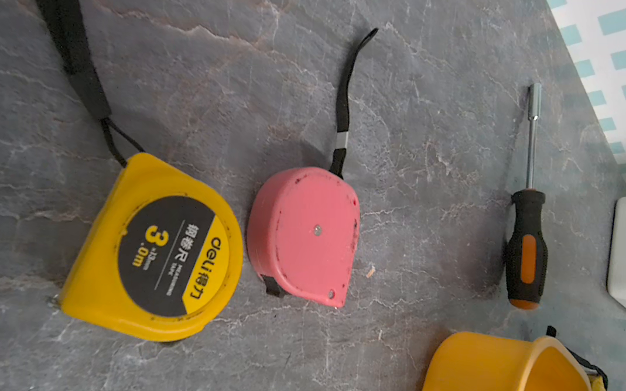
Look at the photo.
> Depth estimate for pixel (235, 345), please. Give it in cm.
17.8
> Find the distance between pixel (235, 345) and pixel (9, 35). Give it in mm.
142
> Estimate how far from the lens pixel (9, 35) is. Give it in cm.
12.2
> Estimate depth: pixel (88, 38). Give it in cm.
13.8
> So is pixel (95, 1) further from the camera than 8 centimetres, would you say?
yes
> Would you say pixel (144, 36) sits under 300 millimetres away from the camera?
yes
